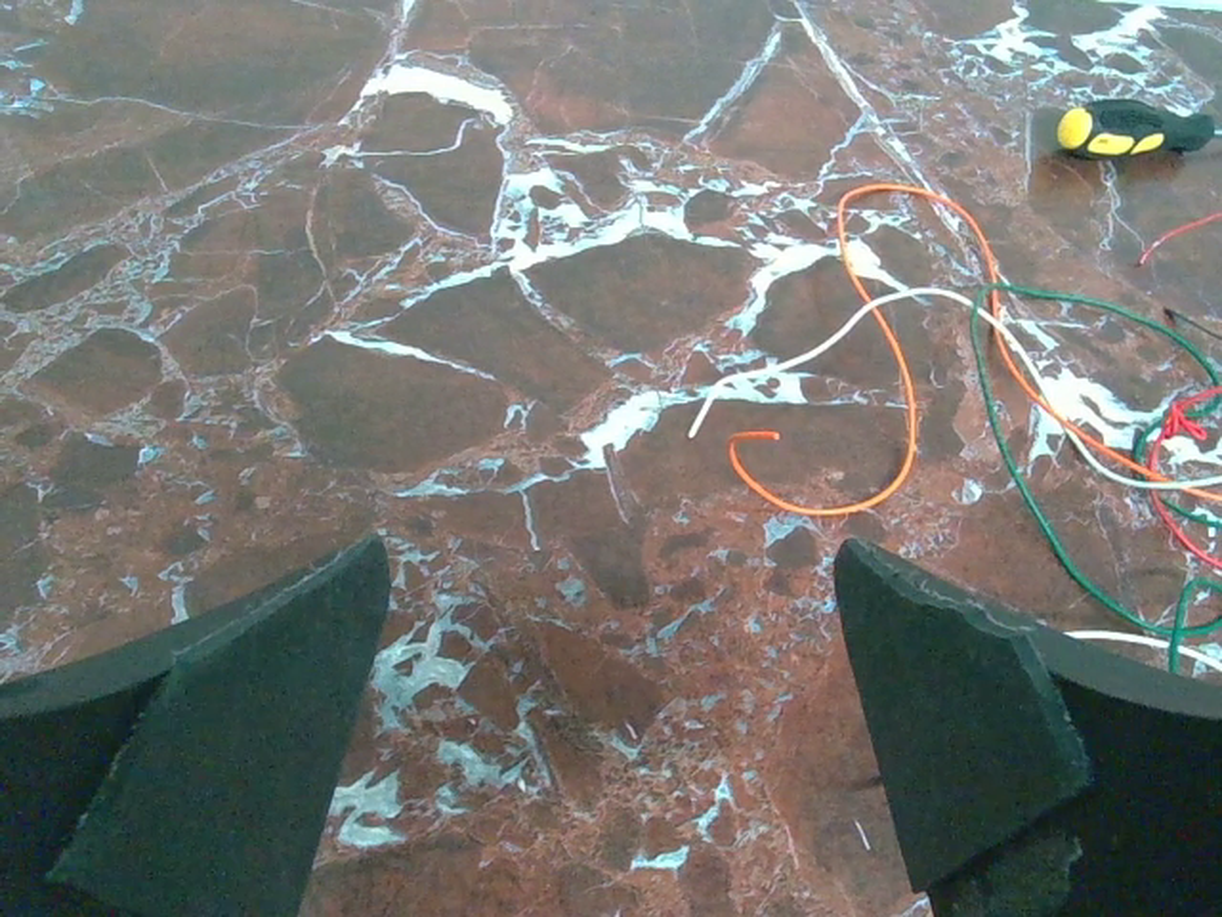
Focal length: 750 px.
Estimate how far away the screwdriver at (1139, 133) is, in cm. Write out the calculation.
Physical span ≈ 2.3 cm
Endpoints: (1139, 102), (1139, 153)
Span in pixels = 153 − 102 = 51 px
Depth = focal length × physical span ÷ span in pixels = 750 × 2.3 ÷ 51 = 33.8 cm
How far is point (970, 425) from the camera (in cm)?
26.6
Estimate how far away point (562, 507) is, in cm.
22.8
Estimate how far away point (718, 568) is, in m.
0.23
